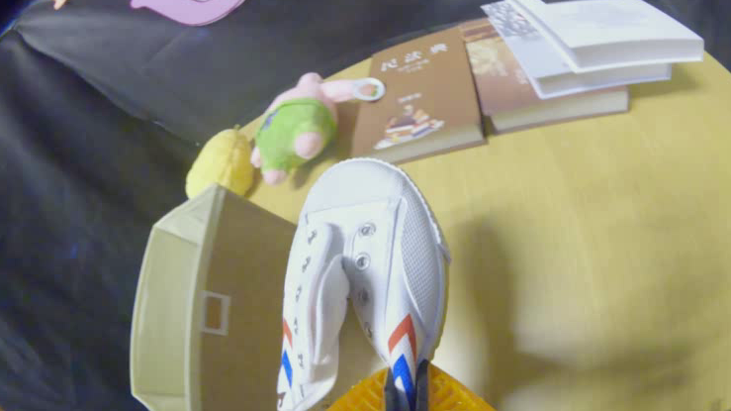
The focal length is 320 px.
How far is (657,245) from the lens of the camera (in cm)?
19.4

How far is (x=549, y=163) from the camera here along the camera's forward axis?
0.960 ft

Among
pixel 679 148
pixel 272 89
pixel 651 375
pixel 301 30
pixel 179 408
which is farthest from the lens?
pixel 272 89

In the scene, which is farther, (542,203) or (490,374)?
(542,203)

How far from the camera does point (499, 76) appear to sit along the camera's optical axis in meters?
0.341

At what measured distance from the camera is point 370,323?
13.1 cm

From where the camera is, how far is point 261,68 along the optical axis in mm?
764

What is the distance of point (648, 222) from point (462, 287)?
0.641 feet

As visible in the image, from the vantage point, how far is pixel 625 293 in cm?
19.8

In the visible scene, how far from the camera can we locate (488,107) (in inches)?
12.95

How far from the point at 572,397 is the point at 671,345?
10.4 cm

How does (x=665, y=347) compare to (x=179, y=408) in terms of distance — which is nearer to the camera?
(x=665, y=347)

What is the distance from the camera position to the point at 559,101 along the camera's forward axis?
0.931ft

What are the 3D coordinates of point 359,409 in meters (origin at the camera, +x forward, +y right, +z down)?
(0.093, -0.005, 0.081)

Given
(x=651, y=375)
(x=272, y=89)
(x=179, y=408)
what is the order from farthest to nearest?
(x=272, y=89) → (x=179, y=408) → (x=651, y=375)

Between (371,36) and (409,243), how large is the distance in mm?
735

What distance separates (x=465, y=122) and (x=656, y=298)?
10.99 inches

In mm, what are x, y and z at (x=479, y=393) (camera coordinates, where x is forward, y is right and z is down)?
(234, 99, 195)

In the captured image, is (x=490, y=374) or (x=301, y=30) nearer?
(x=490, y=374)

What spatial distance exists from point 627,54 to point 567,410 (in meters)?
0.392

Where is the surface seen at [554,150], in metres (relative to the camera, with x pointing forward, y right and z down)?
(0.295, 0.193, -0.073)

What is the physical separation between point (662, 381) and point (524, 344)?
141 millimetres

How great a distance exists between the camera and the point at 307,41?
0.699 meters
